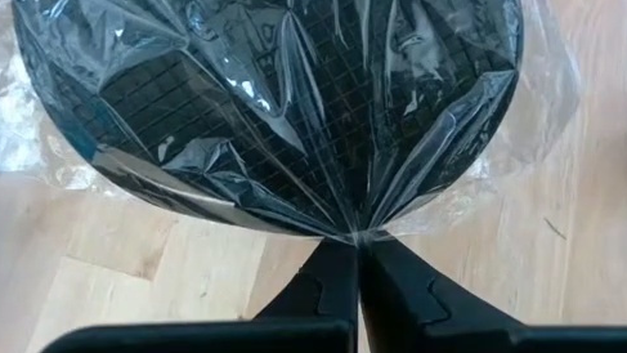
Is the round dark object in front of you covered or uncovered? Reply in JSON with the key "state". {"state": "covered"}
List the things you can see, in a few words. round black gridded object, clear plastic, black gripper, wooden surface
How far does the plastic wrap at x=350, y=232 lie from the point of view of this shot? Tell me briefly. Somewhere near 9.4 cm.
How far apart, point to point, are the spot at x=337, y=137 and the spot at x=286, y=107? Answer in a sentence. It comes to 1.3 cm.
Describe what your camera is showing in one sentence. Your black gripper is at a gathered part of the clear plastic over a round, dark object with a grid pattern, above a light wooden surface.
